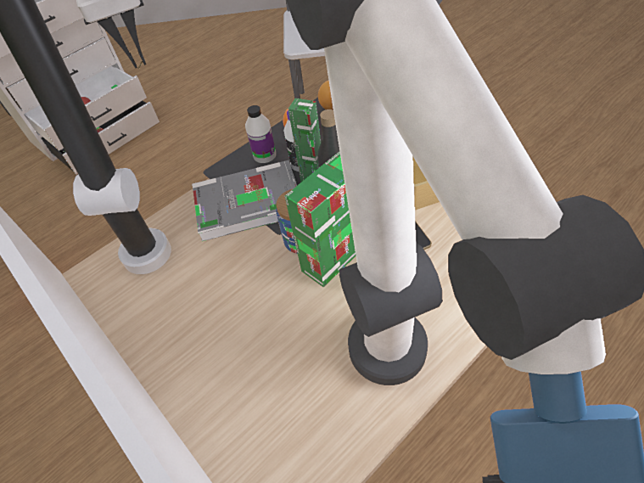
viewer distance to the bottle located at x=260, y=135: 109.2 cm
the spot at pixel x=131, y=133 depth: 248.1 cm
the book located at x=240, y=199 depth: 104.7 cm
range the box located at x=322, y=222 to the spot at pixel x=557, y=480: 49.5 cm
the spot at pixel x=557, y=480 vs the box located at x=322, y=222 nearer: the spot at pixel x=557, y=480
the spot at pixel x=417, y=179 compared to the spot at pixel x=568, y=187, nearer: the spot at pixel x=417, y=179
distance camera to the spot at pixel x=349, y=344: 80.2 cm
